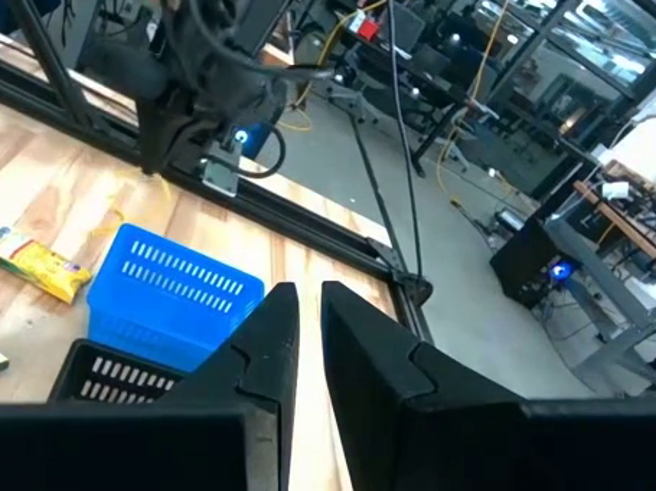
[request] Turned upside down by a half turn, would the image show the slotted blue plastic tray at x=172, y=298 in its left half?
A. yes B. no
[reply] B
[request] If only the right half of the picture were kept, would the part of the slotted blue plastic tray at x=172, y=298 be cropped out?
A. yes B. no
[reply] A
